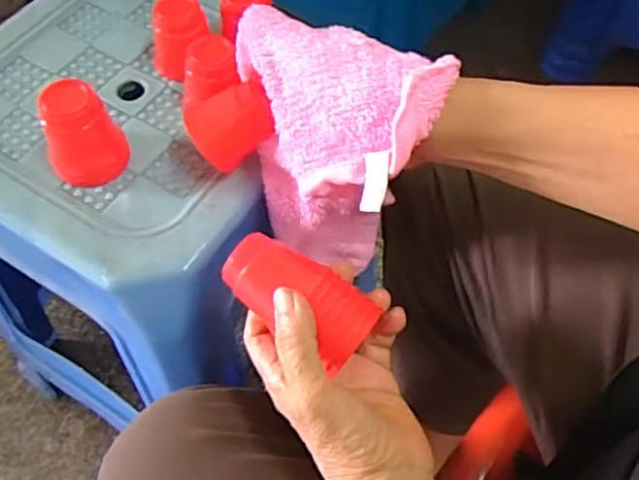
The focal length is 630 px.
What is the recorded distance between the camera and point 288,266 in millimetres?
360

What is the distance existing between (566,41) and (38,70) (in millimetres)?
978

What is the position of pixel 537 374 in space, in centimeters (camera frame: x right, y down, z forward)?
(14.2, 8.7, 40.9)

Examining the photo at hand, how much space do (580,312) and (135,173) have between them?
0.32 m

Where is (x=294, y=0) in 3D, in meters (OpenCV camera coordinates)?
(-0.045, -0.436, 1.149)

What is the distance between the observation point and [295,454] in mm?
365

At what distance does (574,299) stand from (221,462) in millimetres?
243

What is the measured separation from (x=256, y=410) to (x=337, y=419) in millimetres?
91

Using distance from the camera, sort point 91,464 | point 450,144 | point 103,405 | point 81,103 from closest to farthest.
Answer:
point 450,144 → point 81,103 → point 103,405 → point 91,464

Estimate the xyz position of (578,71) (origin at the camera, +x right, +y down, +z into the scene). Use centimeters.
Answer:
(49.4, -32.2, 120.4)

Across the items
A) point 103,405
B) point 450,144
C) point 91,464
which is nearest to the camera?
point 450,144

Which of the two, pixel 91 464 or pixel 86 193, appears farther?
pixel 91 464

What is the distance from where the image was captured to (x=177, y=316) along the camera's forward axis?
437mm

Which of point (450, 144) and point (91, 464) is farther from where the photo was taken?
point (91, 464)

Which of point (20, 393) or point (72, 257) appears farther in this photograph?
point (20, 393)

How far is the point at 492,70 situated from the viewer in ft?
4.31

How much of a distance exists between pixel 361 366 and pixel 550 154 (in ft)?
0.54

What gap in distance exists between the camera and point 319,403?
0.32 meters

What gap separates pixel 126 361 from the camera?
0.50m

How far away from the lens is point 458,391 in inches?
22.01

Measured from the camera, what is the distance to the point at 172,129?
469 mm

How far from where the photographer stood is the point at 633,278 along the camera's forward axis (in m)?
0.40

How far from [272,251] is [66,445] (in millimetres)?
629
